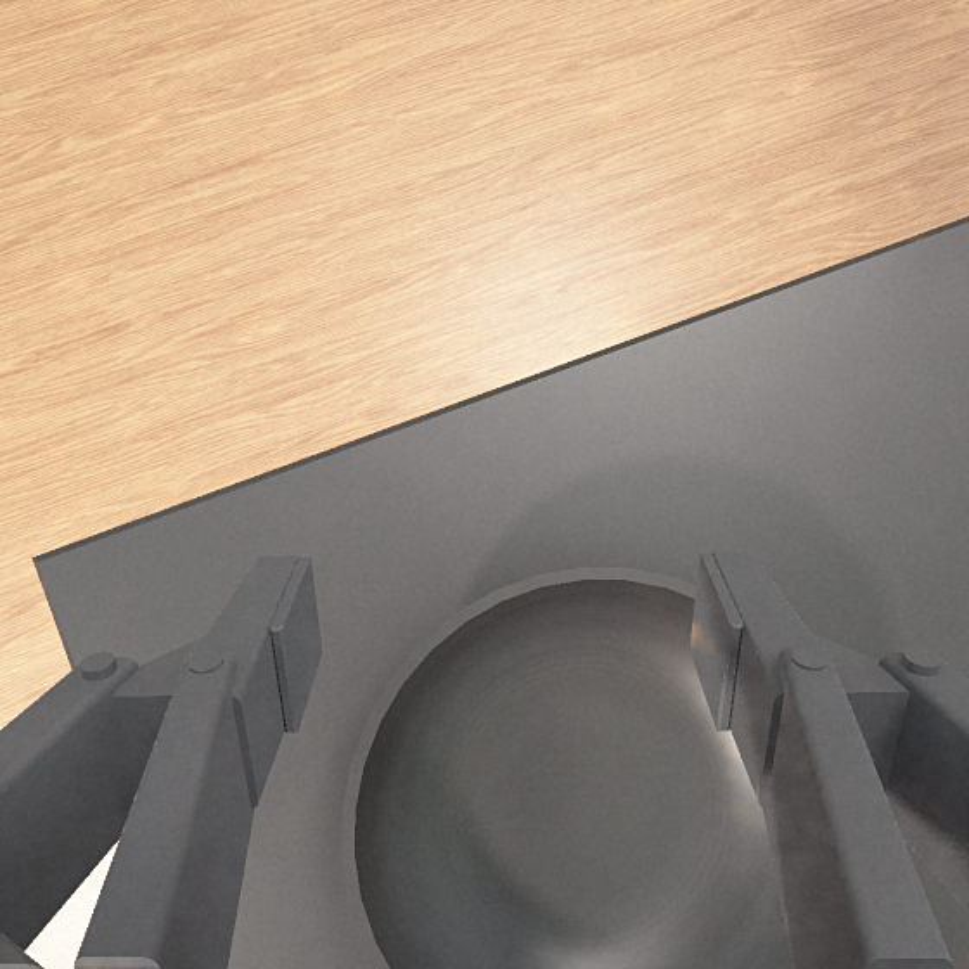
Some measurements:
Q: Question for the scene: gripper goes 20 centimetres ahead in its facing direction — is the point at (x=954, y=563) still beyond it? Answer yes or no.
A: No.
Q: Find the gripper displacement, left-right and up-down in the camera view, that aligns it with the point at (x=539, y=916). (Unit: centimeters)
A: Right 1.0 centimetres, down 11.0 centimetres.
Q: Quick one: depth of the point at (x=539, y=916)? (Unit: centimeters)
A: 21.9 centimetres.
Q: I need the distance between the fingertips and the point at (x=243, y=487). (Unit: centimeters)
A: 10.1 centimetres.
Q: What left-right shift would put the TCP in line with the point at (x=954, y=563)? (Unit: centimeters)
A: Right 12.8 centimetres.
